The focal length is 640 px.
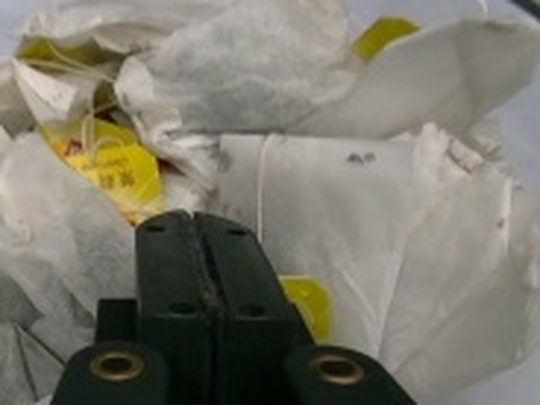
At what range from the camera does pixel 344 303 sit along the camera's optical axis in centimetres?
13.3

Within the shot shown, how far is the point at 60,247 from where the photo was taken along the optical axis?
0.117 m

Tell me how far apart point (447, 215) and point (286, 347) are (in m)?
0.065

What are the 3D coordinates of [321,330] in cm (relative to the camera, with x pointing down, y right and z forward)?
(2.6, 1.0, 13.2)

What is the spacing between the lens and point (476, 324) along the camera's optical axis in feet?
0.421

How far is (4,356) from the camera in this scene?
0.375ft

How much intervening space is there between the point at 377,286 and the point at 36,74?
88mm

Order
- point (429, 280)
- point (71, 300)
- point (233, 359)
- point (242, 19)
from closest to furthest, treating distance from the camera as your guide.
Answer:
point (233, 359), point (71, 300), point (429, 280), point (242, 19)

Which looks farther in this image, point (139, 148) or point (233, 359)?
point (139, 148)

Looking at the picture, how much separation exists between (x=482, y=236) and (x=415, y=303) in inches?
0.70

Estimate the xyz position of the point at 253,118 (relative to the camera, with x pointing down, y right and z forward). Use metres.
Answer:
(-0.018, -0.004, 0.145)

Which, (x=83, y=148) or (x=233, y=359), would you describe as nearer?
(x=233, y=359)

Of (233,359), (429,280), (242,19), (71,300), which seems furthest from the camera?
(242,19)

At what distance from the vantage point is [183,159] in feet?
0.476

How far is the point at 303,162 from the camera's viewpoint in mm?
132

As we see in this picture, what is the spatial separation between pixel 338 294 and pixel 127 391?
0.242 feet

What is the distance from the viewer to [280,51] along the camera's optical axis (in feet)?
0.498

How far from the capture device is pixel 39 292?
0.401 feet

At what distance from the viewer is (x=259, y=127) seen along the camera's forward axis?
0.145 m

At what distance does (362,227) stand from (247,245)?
31 millimetres

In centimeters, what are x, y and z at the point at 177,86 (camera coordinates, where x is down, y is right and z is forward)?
(-2.6, -2.1, 14.5)

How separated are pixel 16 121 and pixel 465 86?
0.323 ft

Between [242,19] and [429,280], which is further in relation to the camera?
[242,19]
